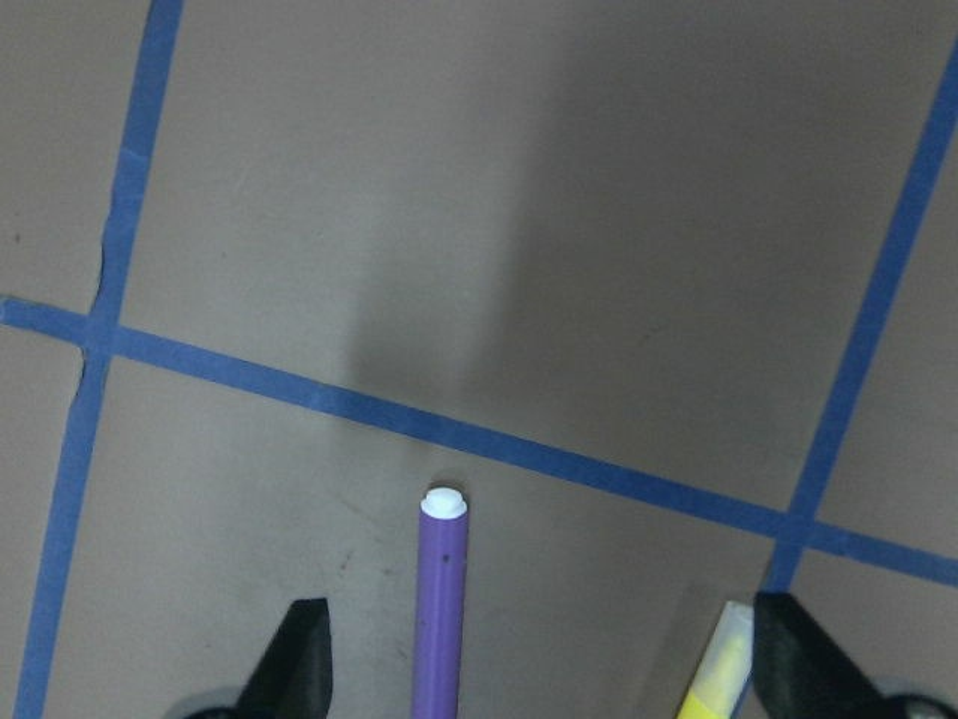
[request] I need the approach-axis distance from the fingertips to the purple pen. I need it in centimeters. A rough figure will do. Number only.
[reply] 7
